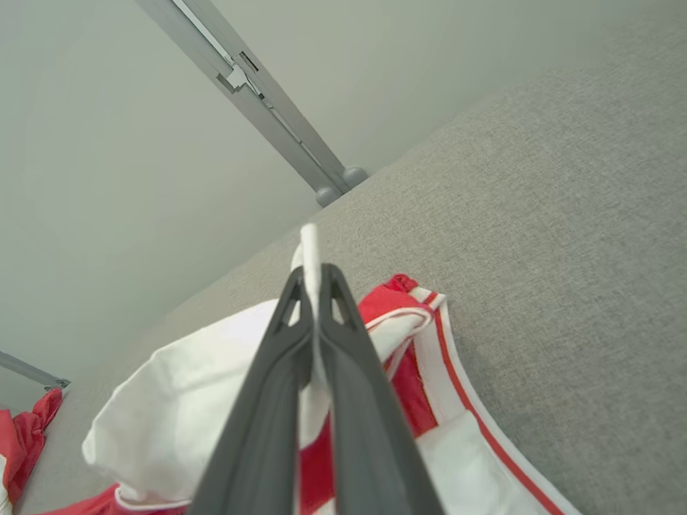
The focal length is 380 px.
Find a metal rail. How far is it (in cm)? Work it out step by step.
Pixel: (272, 116)
Endpoints: (219, 89), (256, 55)
Size in the image = √((256 − 219)² + (89 − 55)²) = 50 px
True size ≈ 7.6 cm
Distance from the camera = focal length × true size ÷ size in the image = 380 × 7.6 ÷ 50 = 57.8 cm
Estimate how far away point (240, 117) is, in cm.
61.4
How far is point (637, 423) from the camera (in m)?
0.131
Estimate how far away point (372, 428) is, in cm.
6.2
